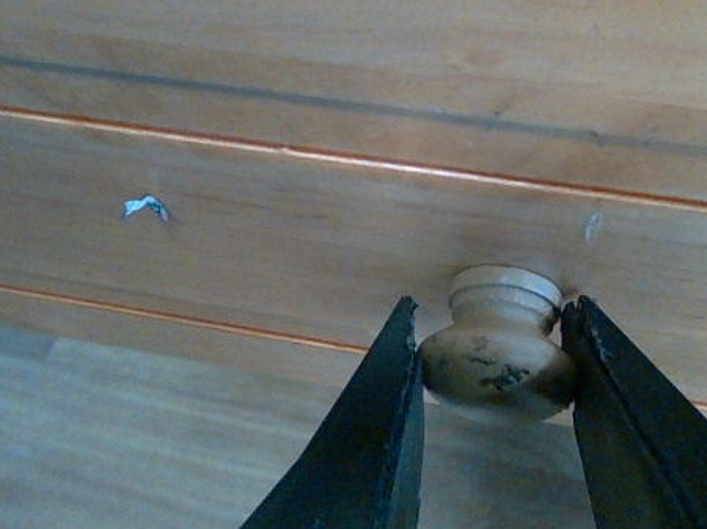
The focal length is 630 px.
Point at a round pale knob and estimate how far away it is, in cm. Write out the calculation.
Pixel: (494, 366)
Edges: (496, 266), (496, 423)
Span in pixels = 423 - 266 = 157 px
Real span ≈ 2.2 cm
Distance from the camera = focal length × real span / span in pixels = 630 × 2.2 / 157 = 8.8 cm
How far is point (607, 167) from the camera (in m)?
0.074
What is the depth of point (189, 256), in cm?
10.8
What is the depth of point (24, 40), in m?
0.076
